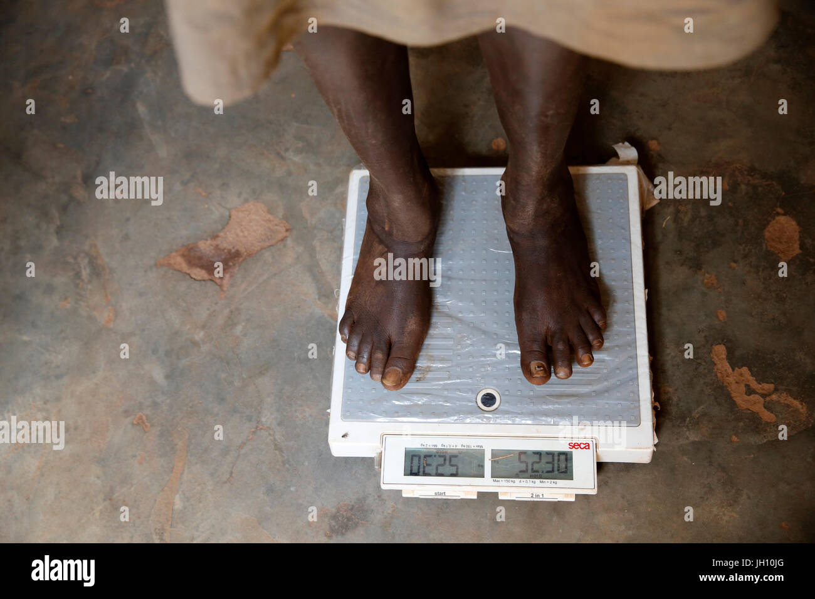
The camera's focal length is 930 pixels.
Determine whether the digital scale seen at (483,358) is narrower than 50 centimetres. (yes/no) Yes
